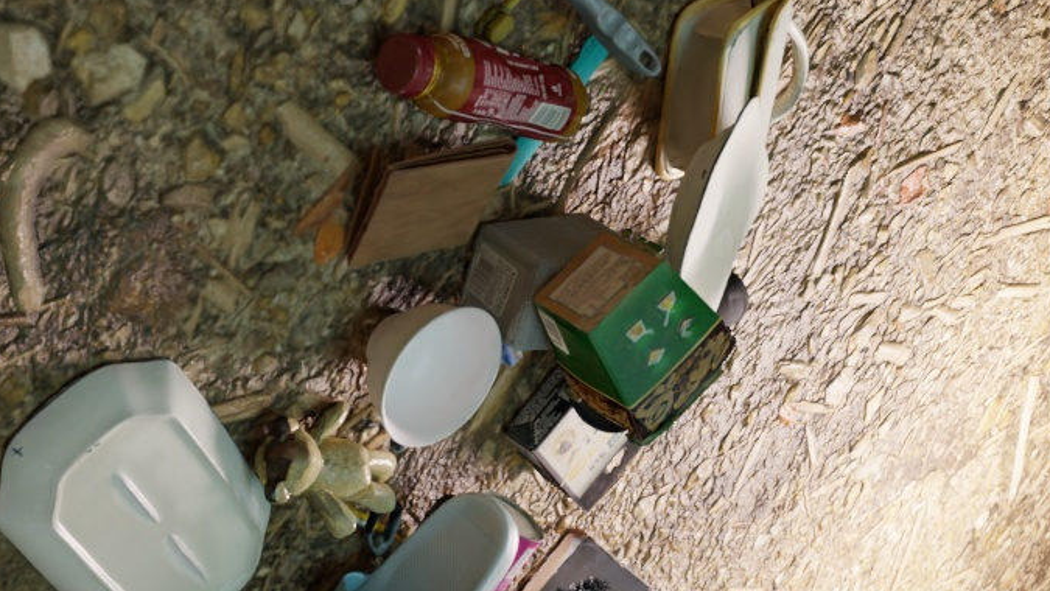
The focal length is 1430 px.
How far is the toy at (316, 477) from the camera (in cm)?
109.3
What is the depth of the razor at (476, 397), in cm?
116.6
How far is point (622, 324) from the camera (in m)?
1.01
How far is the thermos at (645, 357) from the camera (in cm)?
125.4
